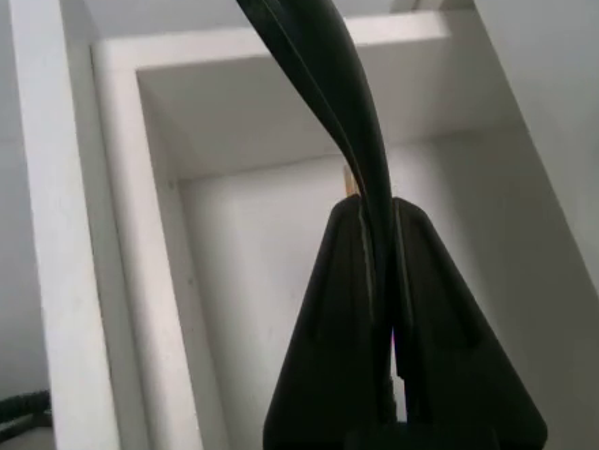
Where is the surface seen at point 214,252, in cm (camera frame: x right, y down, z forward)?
(-6.1, 2.0, 33.4)

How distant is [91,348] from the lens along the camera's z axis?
0.509 ft

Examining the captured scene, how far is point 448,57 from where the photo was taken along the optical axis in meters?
0.265

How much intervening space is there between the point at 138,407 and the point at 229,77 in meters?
0.162

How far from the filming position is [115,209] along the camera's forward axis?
0.196 meters

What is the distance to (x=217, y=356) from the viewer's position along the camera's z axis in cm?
31.3

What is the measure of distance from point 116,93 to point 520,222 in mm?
325

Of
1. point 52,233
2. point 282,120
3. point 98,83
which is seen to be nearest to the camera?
point 52,233

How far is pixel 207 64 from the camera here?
0.229 m

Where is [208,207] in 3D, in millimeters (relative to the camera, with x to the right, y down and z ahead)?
(-67, -13, 342)

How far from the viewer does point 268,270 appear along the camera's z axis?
0.336 m

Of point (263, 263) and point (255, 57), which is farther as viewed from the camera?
point (263, 263)

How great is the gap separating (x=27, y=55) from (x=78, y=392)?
131 mm

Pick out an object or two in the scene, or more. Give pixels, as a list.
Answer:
- black spoon (323, 74)

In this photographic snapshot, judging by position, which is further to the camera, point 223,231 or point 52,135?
point 223,231

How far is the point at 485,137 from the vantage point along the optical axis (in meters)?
0.390

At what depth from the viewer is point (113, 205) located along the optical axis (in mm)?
196

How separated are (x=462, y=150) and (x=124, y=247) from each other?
30.3cm
